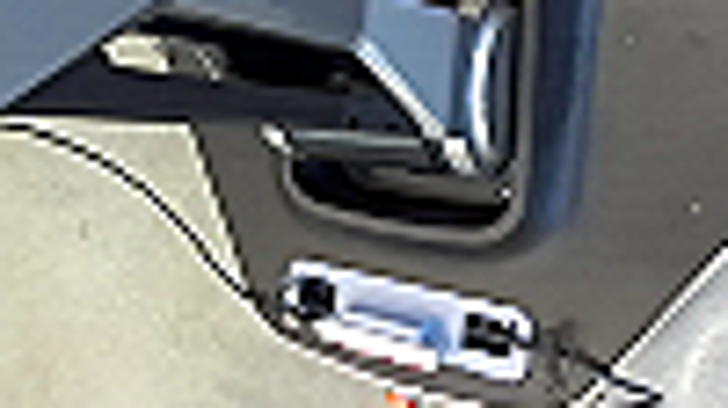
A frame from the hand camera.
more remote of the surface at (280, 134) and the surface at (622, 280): the surface at (280, 134)
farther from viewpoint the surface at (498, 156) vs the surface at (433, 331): the surface at (433, 331)
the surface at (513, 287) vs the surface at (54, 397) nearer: the surface at (513, 287)
